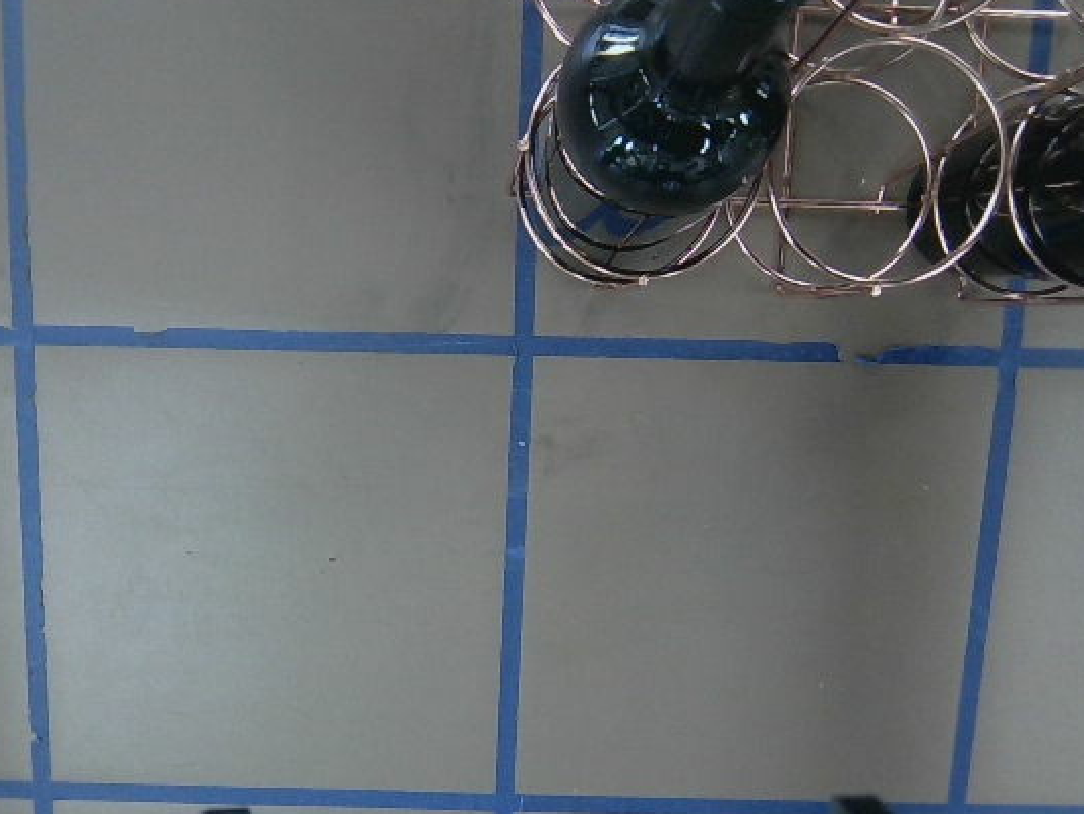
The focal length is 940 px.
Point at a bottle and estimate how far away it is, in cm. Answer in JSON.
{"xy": [674, 80], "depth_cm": 25.4}
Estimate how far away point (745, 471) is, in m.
0.466
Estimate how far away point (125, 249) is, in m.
0.451
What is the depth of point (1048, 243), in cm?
32.9
